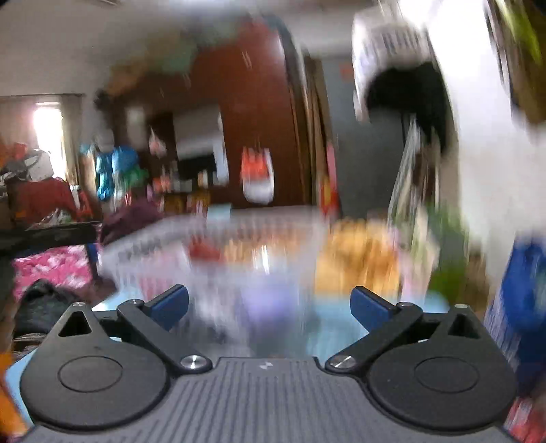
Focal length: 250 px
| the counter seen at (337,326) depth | 1.0 ft. |
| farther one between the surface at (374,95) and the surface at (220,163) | The surface at (220,163). |
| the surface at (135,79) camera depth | 9.1 ft. |
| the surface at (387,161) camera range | 8.0 ft. |
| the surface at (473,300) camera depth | 2.1 ft. |
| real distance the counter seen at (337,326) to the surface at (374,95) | 3.8 ft. |
